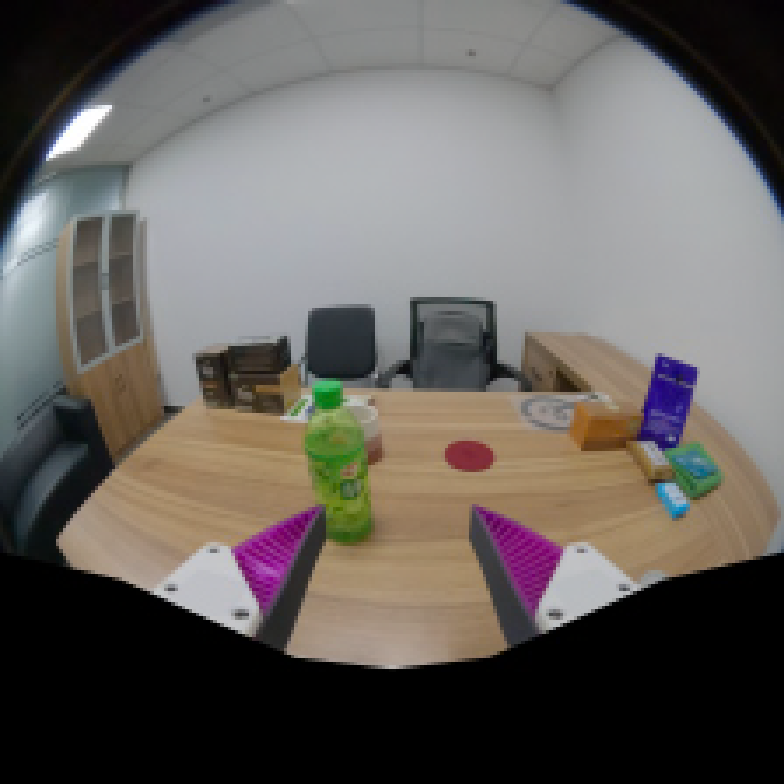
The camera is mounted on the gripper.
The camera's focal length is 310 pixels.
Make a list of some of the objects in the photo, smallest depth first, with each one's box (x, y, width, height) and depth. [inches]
1. green plastic bottle: [304, 382, 67, 160]; 11.6 in
2. orange box: [570, 402, 74, 50]; 18.2 in
3. red round coaster: [444, 441, 50, 31]; 19.9 in
4. white cup: [346, 406, 36, 60]; 20.5 in
5. black and brown box: [228, 336, 62, 38]; 24.1 in
6. black and brown box: [196, 346, 38, 64]; 25.1 in
7. black and brown box: [231, 364, 70, 52]; 25.4 in
8. wooden cabinet: [522, 332, 66, 60]; 48.1 in
9. black office chair: [378, 298, 154, 94]; 50.5 in
10. black office chair: [301, 304, 77, 81]; 62.3 in

